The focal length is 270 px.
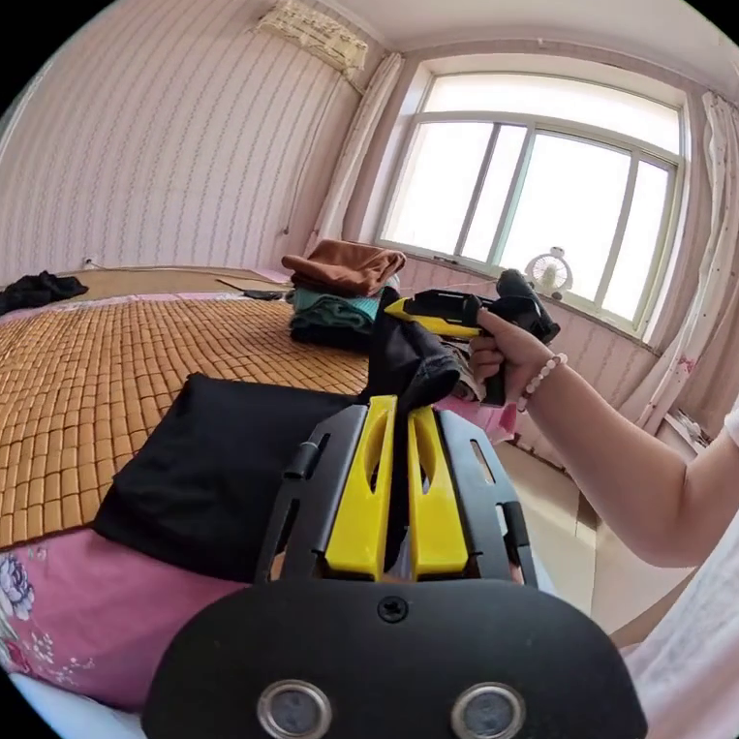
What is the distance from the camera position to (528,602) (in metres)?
0.04

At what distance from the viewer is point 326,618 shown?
4.0cm

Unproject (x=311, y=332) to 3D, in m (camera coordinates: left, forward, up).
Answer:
(0.196, 0.906, 0.124)

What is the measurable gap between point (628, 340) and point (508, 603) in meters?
2.15

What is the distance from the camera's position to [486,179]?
2.03m

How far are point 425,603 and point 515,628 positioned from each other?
20 millimetres

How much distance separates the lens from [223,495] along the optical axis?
0.28m

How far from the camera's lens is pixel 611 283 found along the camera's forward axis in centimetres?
148.7

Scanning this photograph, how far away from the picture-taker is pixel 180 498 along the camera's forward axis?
0.26 m

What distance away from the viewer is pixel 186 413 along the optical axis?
38.4 centimetres

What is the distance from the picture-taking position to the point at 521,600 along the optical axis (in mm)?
38

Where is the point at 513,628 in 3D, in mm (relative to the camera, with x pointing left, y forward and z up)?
(-27, 33, -51)

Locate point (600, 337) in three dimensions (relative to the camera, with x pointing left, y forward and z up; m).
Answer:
(-1.574, 1.435, 0.262)

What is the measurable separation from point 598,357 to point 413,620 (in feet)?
6.94

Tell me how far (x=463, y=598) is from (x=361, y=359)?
2.715 ft

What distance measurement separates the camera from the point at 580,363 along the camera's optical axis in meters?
1.54
